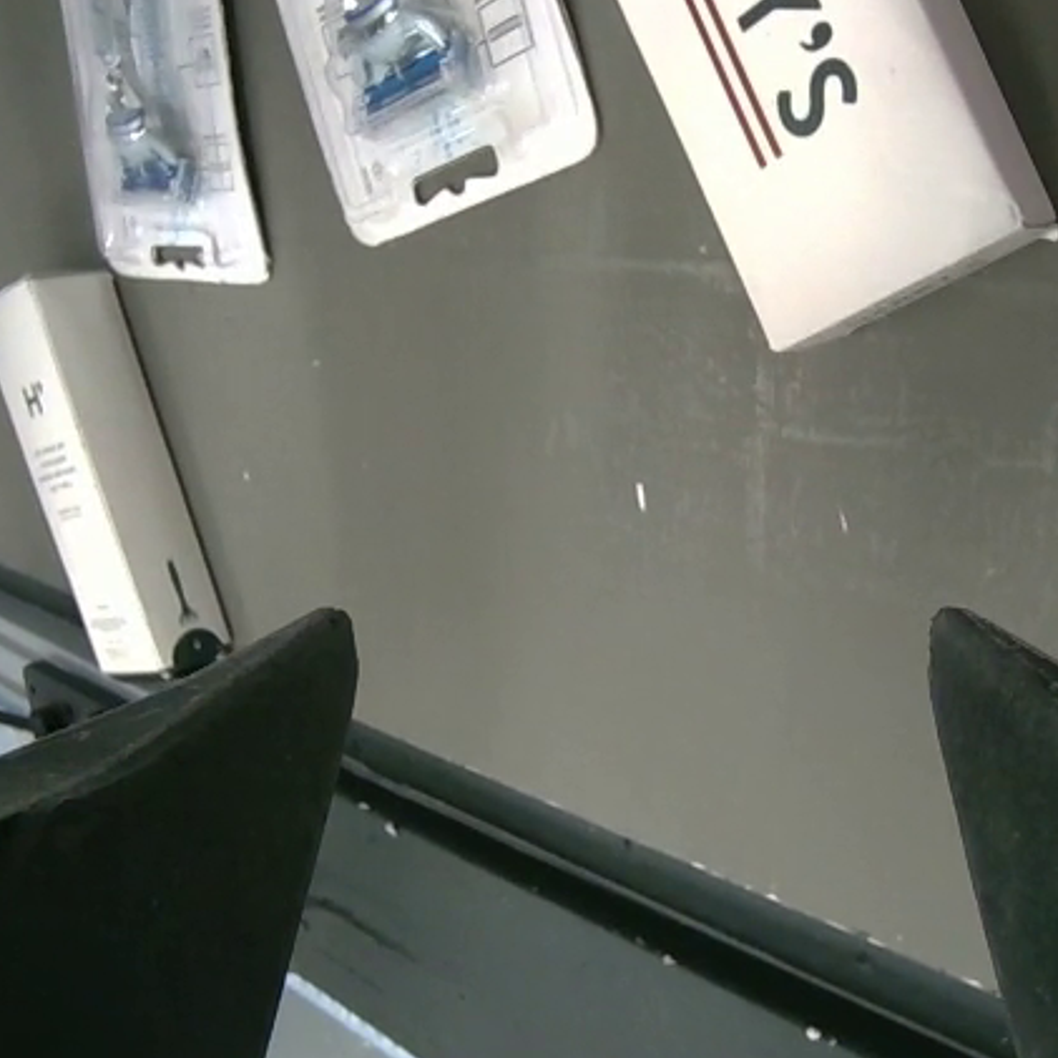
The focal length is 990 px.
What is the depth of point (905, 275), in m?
0.188
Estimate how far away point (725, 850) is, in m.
0.298
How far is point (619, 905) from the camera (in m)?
0.345
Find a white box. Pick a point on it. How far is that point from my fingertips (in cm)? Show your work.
Where the fingertips would meet: pixel (641, 630), depth ~ 14.9 cm
White box: pixel (59, 348), depth ~ 38.6 cm
Ahead = object depth - fingertip depth = 38.6 - 14.9 = 23.7 cm
Right of the fingertips ~ -23.7 cm
Down from the fingertips ~ -7.9 cm
Total distance = sqrt(ahead**2 + right**2 + down**2) = sqrt(23.7**2 + (-23.7)**2 + (-7.9)**2) = 34.4 cm
